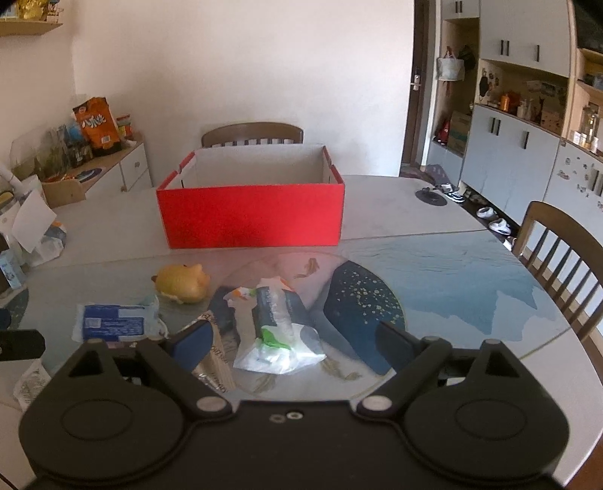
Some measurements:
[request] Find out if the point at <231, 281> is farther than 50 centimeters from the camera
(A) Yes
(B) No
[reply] B
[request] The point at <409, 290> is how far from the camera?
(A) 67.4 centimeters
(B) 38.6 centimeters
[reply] B
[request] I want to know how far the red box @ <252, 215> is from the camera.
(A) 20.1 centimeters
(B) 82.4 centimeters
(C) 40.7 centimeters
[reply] C
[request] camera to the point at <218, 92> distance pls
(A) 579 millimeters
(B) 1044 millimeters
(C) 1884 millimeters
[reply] B
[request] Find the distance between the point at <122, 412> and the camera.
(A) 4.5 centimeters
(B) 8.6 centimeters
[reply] A
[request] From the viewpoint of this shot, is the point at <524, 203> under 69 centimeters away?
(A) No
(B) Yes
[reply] A
